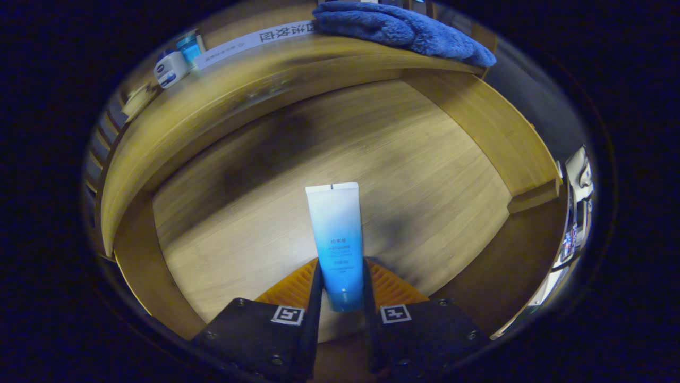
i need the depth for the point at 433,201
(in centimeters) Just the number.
16.5

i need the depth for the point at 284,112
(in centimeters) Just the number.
17.9

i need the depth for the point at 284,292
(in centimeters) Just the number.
8.8

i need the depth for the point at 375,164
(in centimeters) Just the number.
17.0

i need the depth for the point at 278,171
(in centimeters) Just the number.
16.3

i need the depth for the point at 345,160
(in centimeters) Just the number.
16.9

